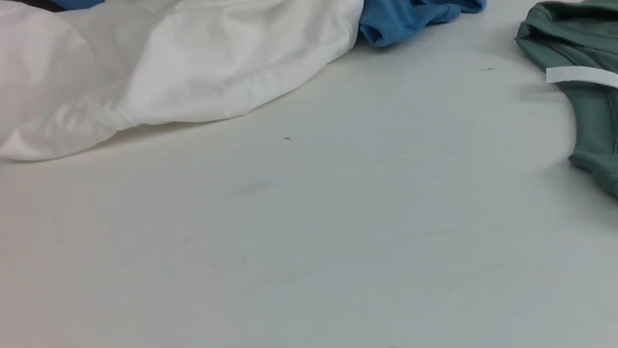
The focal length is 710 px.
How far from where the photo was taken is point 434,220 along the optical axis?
35.2 cm

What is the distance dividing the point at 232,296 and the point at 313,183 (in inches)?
3.46

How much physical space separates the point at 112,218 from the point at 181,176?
1.76 inches

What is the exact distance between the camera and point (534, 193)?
0.360m

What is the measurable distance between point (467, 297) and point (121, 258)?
6.55 inches

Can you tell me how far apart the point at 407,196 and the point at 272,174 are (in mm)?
77

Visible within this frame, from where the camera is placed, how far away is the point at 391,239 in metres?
0.344

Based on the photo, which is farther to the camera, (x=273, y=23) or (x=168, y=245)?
(x=273, y=23)

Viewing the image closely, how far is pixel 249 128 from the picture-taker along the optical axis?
43.8cm

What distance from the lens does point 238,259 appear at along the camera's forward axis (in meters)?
0.343

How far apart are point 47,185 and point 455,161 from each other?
224 mm

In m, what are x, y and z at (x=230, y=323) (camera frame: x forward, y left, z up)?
(0.310, 0.034, -0.065)

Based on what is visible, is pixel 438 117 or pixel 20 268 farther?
pixel 438 117

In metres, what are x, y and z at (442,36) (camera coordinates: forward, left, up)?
(0.511, -0.095, 0.097)

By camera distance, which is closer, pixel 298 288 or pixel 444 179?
pixel 298 288

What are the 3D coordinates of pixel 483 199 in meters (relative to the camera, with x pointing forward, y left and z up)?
(0.360, -0.089, -0.013)

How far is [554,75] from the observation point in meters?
0.442

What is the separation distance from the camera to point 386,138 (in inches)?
16.30

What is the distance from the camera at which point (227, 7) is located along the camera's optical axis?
468mm

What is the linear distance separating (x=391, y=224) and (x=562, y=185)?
3.68 inches

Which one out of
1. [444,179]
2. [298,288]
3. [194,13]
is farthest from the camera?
[194,13]

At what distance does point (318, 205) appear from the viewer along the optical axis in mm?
370

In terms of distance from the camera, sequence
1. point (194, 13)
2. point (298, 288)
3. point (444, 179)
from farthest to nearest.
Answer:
point (194, 13) > point (444, 179) > point (298, 288)
